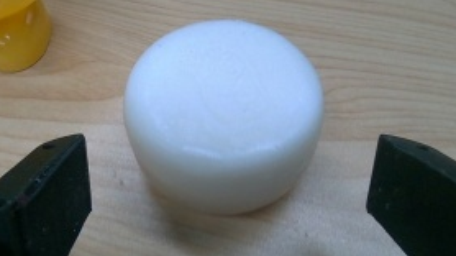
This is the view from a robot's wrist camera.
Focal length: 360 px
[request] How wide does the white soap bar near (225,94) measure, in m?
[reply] 0.060 m
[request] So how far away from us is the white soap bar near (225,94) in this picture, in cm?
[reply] 10.9 cm
